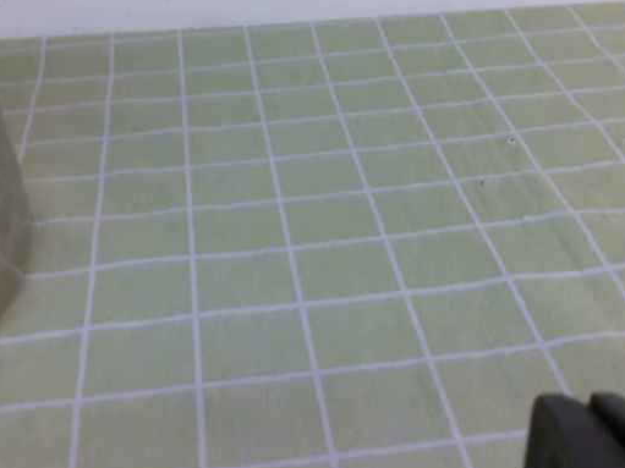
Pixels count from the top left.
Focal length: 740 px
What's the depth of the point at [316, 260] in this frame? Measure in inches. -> Roughly 14.5 in from the viewpoint.
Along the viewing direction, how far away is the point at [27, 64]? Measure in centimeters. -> It's roughly 51.4 cm from the lens.
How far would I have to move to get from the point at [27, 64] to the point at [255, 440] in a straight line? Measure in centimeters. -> Around 34.6 cm.
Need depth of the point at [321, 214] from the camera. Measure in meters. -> About 0.397 m.
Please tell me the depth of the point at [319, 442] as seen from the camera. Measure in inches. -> The camera is 11.5 in from the point at [319, 442].
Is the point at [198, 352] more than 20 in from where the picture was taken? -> No
